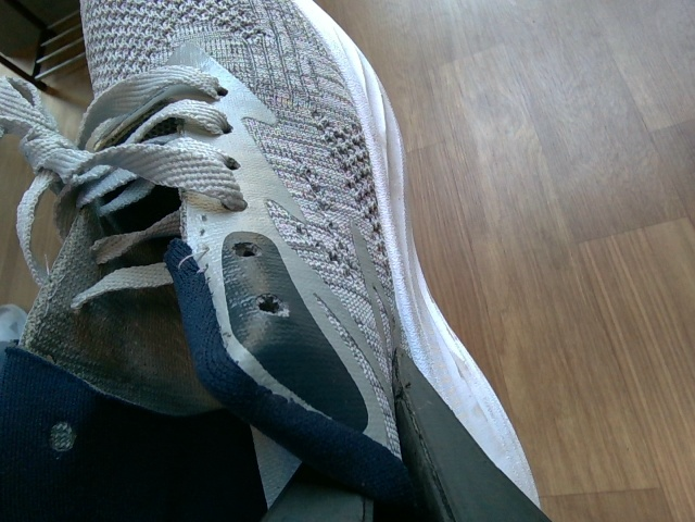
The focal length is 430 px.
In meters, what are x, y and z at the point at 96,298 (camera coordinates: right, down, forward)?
(-0.062, 0.008, 0.106)

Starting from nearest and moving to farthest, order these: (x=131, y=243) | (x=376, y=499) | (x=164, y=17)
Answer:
(x=376, y=499) → (x=131, y=243) → (x=164, y=17)

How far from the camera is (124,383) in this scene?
111 mm

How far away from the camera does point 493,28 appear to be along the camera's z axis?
64.8cm

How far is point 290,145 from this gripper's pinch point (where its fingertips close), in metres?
0.057

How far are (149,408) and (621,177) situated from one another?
57.5 centimetres

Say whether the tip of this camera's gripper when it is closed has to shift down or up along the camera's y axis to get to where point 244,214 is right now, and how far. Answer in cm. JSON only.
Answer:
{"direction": "up", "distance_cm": 3.2}

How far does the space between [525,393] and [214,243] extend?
49.3 cm

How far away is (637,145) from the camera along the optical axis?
1.705ft

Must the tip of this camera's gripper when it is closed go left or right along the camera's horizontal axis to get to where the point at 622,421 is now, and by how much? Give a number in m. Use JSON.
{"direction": "right", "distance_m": 0.278}

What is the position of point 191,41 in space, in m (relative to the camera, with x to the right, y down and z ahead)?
(-0.048, -0.068, 0.131)

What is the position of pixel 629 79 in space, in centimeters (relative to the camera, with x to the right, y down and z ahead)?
(36.5, -24.1, 55.5)

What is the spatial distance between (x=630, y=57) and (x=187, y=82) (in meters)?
0.650

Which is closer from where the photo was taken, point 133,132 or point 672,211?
point 133,132

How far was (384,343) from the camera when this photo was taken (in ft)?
0.275

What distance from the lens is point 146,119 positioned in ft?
0.348

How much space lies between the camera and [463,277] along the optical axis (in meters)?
0.552

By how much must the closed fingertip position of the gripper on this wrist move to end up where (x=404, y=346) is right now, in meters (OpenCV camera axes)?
(0.007, -0.001, 0.014)

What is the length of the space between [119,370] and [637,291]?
1.726ft

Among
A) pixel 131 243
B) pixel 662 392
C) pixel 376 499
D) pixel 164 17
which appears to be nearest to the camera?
pixel 376 499

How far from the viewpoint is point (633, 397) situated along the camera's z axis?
1.469ft

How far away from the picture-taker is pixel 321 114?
4.82 inches

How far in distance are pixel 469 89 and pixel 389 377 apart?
637 millimetres

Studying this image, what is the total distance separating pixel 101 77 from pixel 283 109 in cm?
6.6

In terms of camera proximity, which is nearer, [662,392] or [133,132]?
[133,132]

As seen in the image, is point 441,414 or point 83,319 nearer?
point 441,414

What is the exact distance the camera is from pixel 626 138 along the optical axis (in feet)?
1.729
